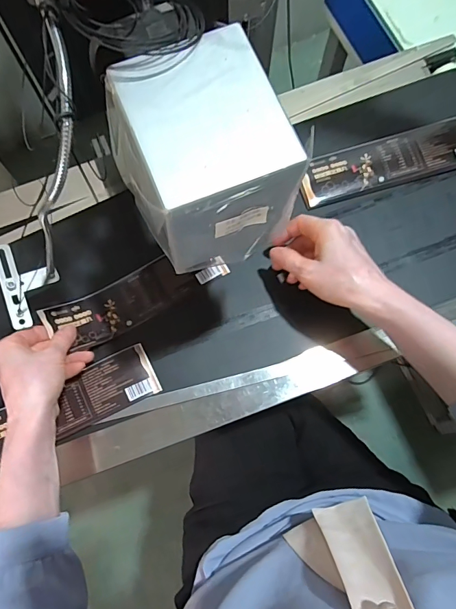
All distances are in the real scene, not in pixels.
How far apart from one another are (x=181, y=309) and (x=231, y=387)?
0.12 meters

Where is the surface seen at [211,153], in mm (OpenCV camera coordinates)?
(-11, -91, 259)

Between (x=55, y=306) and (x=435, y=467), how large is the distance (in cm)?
103.8

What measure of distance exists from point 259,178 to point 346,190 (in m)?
0.32

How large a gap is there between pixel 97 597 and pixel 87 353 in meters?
0.85

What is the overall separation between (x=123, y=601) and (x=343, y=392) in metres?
0.81

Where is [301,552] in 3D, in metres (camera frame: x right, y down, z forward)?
(0.074, 0.252, 0.384)

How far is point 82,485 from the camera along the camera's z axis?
1011 mm

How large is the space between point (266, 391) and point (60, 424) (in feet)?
0.81

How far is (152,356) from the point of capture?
479 mm

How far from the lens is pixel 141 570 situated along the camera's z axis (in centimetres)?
95.7

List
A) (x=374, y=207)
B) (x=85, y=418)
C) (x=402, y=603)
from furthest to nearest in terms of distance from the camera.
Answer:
(x=374, y=207) > (x=85, y=418) > (x=402, y=603)

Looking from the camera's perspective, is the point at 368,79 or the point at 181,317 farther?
the point at 368,79

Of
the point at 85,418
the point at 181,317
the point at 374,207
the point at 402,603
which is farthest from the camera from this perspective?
the point at 374,207

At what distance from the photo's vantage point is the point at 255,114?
10.57 inches

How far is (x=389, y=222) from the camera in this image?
542mm

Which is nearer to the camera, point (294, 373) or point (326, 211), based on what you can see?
point (294, 373)

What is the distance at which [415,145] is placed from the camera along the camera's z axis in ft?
1.82

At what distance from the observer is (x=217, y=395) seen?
1.537ft

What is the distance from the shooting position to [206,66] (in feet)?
0.91

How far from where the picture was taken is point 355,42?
846 mm

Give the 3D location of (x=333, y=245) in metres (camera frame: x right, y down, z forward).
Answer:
(0.107, -0.058, 0.426)

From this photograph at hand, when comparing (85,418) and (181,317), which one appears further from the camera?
(181,317)
